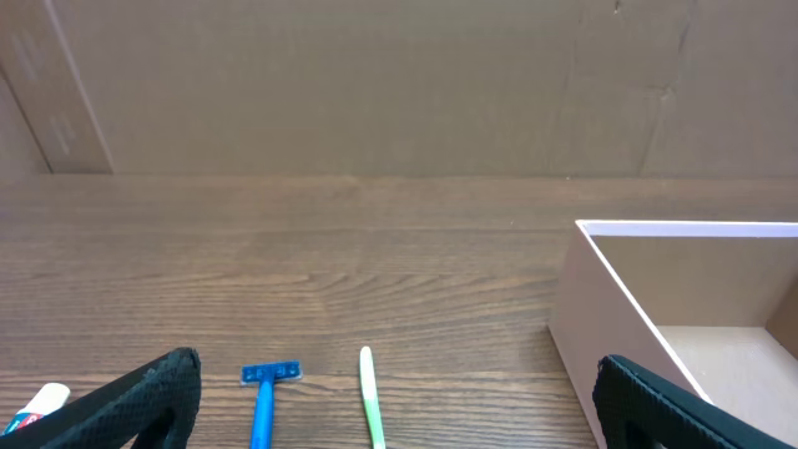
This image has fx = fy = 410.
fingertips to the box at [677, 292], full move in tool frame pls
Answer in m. 0.225 right, then 0.120 down, then 0.198 forward
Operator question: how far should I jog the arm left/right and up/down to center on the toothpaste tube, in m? 0.223 left, then 0.140 down
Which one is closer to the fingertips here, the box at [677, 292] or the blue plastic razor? blue plastic razor
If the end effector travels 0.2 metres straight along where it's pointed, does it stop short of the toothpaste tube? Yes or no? no
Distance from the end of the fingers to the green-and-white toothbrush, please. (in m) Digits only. 0.217
